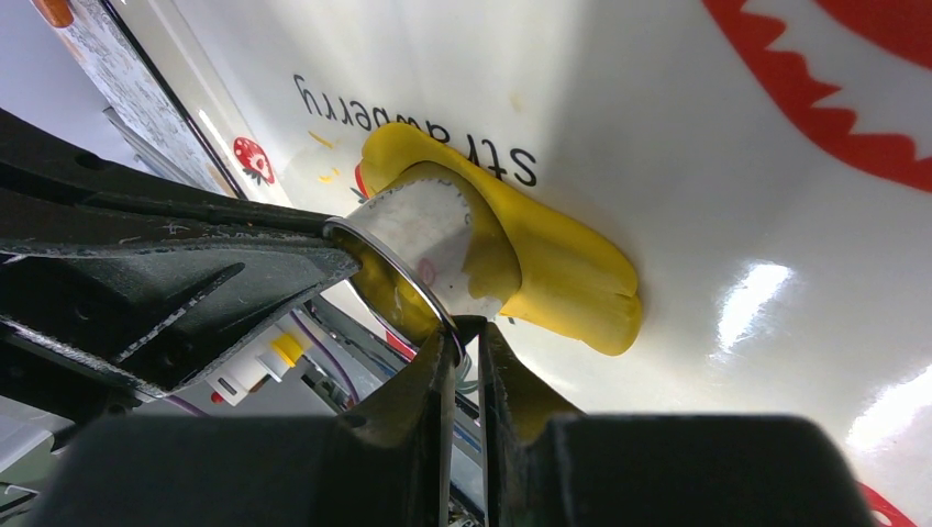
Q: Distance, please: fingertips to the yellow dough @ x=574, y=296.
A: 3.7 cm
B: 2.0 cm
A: A: 3.7 cm
